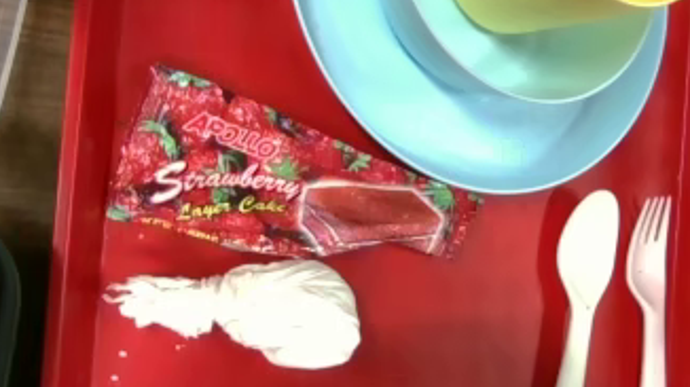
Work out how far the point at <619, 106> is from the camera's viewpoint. 30.5 cm.
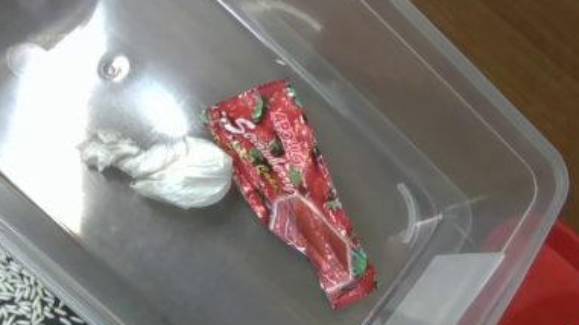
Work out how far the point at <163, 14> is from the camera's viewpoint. 31.6 cm.
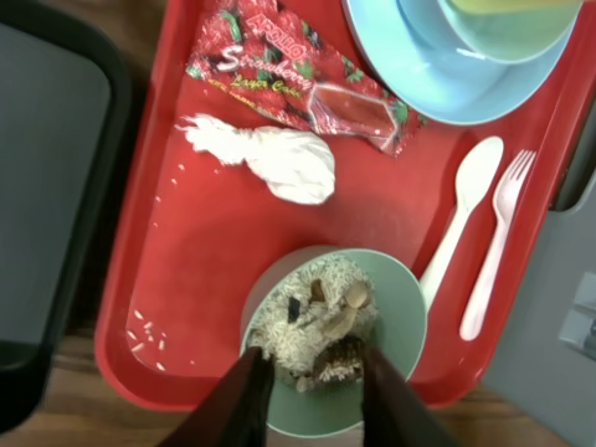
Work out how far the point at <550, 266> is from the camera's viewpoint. 31.5 cm.
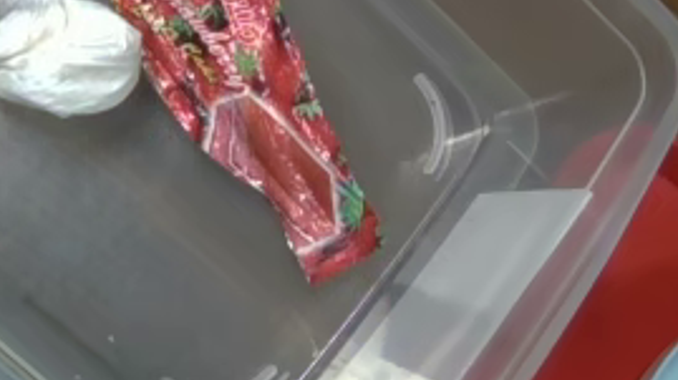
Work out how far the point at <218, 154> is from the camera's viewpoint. 27.3 cm.
